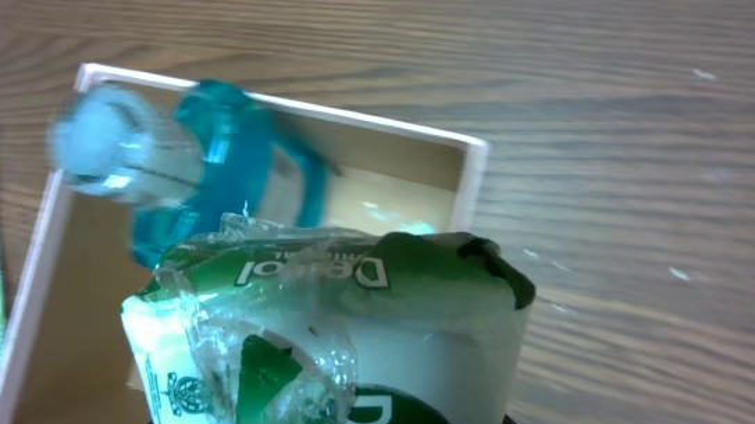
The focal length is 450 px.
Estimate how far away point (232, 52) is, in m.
0.311
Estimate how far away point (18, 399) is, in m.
0.221
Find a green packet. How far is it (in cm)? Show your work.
Pixel: (326, 346)
Edges: (136, 365), (515, 365)
Span in the image = 515 - 136 = 379 px
Real span ≈ 5.3 cm
Depth = focal length · real span / span in the image = 450 · 5.3 / 379 = 6.3 cm
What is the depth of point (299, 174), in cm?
24.4
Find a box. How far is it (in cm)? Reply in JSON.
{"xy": [66, 410], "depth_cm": 24.8}
